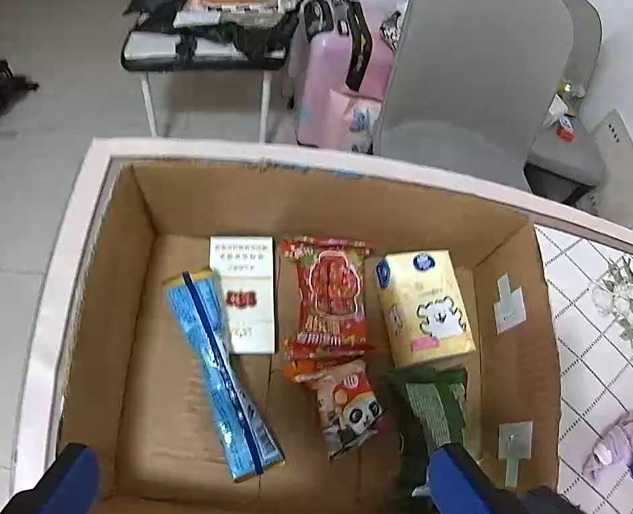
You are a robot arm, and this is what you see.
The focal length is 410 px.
Is the green packet at (430, 417) more in the foreground than point (157, 253)? Return JSON. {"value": true}
Please compare the pink suitcase at (336, 78) and the open cardboard box at (104, 300) and say which is nearer to the camera. Return JSON. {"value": "open cardboard box"}
Is the red packet at (329, 296) farther from the camera than the orange panda snack bag at (346, 407)? Return JSON. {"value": true}
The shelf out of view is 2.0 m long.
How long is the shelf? The shelf is 2.0 m long.
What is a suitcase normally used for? It is used for carrying clothes and belongings when travelling.
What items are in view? There is a cardboard box with a blue packet, a white box, a red packet, a panda packet, a yellow box and a green packet, plus a chair and a suitcase behind it.
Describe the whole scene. An open cardboard box holds several colourful packets and small boxes, with blue-tipped gripper fingers at the bottom edge of the view. Behind it are a grey chair, a pink suitcase and a small stand with things piled on it. A white grid surface is visible on the right.
